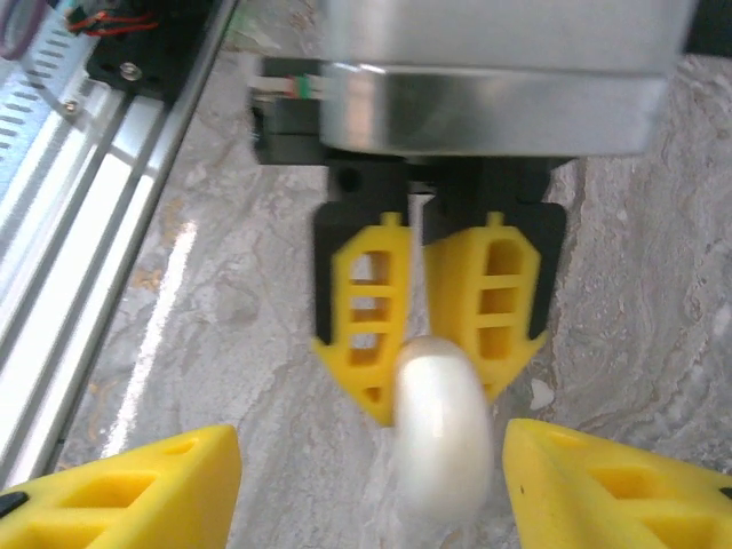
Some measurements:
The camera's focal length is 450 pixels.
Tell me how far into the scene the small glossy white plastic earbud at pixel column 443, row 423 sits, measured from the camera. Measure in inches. 4.2in from the camera.
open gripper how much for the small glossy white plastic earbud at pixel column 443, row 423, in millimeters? Around 24mm, I'd say.
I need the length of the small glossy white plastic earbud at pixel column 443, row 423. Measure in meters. Estimated 0.045m.
